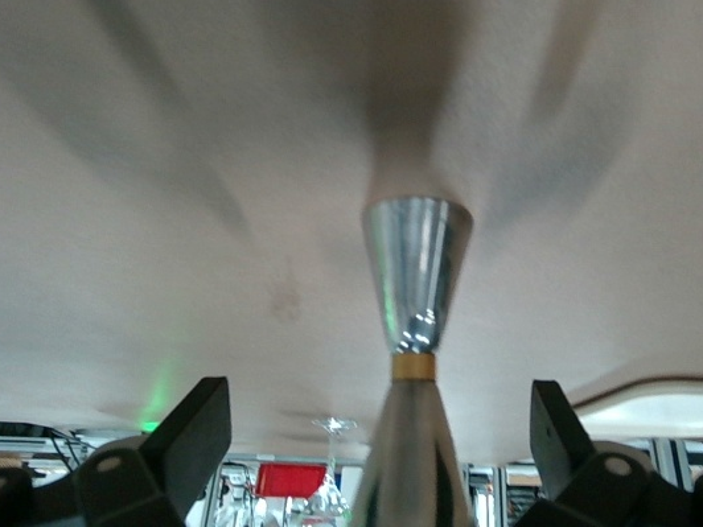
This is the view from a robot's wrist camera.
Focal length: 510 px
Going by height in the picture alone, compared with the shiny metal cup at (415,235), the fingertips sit lower.
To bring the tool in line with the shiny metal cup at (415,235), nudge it right.
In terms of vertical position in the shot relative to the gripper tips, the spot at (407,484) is further down.
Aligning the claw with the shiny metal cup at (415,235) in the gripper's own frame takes 1.1 centimeters to the right and 5.5 centimeters up.
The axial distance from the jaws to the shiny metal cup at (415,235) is 1.1 centimeters.
